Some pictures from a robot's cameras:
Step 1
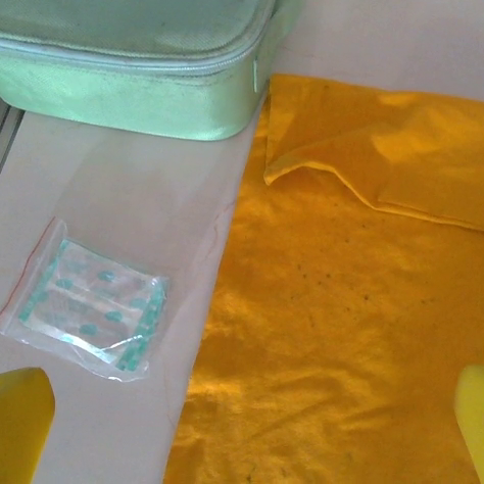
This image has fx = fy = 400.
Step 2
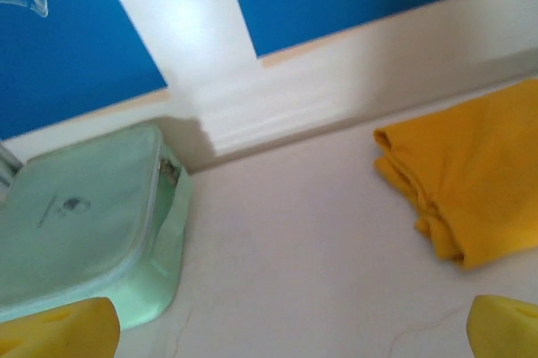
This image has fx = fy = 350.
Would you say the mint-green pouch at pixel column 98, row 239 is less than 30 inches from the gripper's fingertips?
Yes
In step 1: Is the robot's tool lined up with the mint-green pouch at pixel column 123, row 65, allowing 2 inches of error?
No
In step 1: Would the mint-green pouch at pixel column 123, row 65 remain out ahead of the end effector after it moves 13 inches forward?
No
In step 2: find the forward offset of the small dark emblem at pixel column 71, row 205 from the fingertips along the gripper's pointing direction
~11.4 inches
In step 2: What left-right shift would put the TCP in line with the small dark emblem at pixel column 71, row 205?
Left: 10.1 inches
